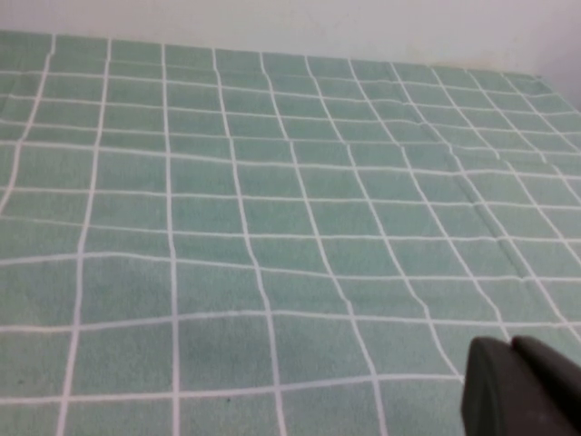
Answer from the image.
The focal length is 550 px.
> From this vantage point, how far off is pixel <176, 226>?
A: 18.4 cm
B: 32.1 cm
B: 32.1 cm
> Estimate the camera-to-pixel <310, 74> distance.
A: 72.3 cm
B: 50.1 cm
B: 50.1 cm
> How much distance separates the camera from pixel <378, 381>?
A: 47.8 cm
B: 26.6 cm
B: 26.6 cm
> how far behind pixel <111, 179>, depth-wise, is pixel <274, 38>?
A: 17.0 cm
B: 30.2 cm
A: 17.0 cm
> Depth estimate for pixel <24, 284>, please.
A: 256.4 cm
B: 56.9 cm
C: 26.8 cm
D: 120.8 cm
C: 26.8 cm
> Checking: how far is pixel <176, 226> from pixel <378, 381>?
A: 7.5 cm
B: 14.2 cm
B: 14.2 cm
